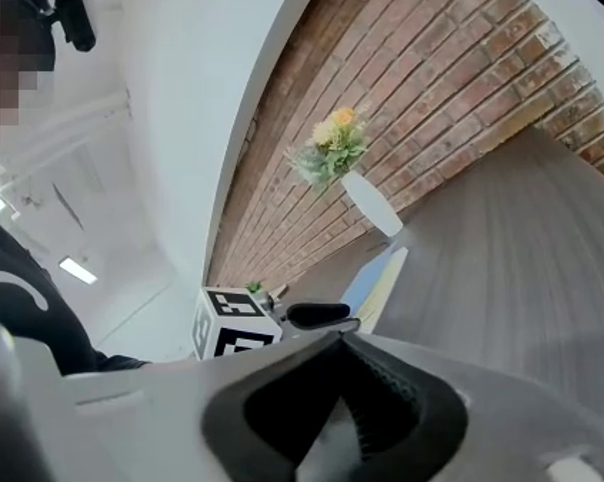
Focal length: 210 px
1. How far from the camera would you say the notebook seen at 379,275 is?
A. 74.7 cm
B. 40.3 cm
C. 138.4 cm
B.
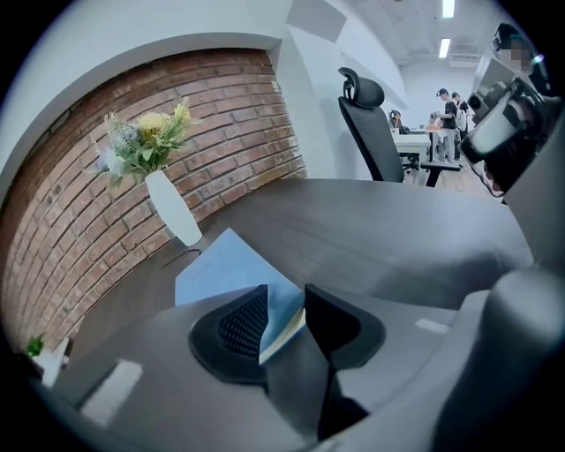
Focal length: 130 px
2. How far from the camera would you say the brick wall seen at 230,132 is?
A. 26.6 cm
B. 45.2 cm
B.
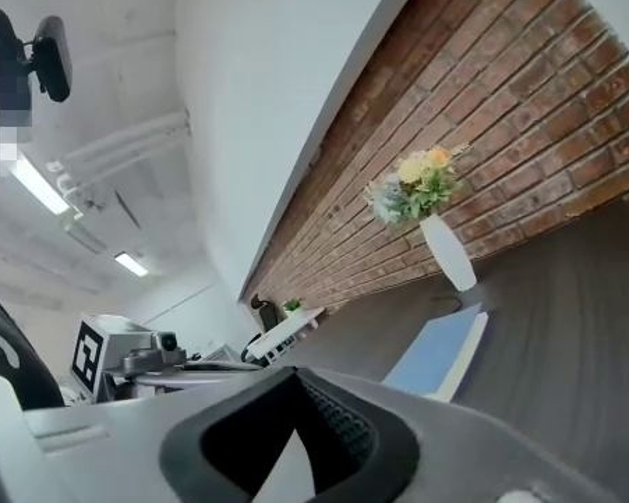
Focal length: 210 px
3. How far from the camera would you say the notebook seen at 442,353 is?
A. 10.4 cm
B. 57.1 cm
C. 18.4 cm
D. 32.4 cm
D.
